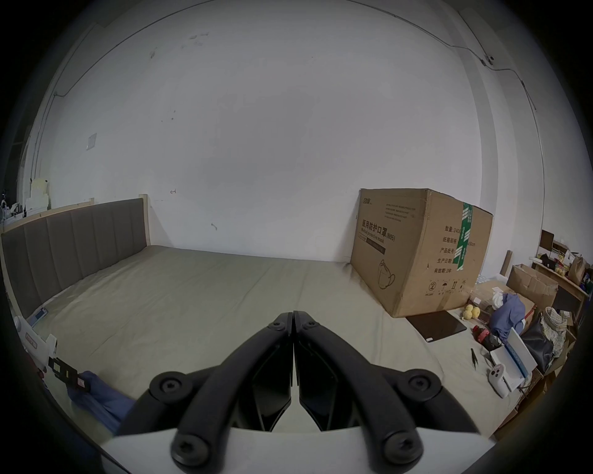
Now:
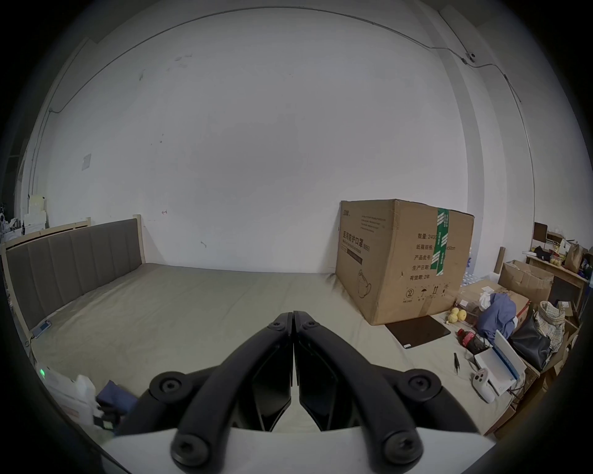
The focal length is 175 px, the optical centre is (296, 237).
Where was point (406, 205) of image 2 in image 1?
[437, 196]
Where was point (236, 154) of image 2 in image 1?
[254, 133]
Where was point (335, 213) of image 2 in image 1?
[354, 201]
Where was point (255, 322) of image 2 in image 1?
[274, 312]
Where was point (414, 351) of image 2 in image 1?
[436, 345]
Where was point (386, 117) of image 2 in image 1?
[408, 109]
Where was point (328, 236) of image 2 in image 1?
[346, 224]
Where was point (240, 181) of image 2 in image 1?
[257, 161]
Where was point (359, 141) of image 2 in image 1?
[381, 129]
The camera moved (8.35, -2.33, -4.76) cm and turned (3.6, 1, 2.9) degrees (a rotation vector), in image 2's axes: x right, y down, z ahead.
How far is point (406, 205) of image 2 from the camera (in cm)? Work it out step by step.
In image 1: (437, 196)
Lens distortion: too large to triangulate
Depth by eye ≈ 52.7 cm
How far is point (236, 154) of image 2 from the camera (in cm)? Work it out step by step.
In image 1: (254, 133)
Lens distortion: too large to triangulate
Depth by eye ≈ 101.0 cm
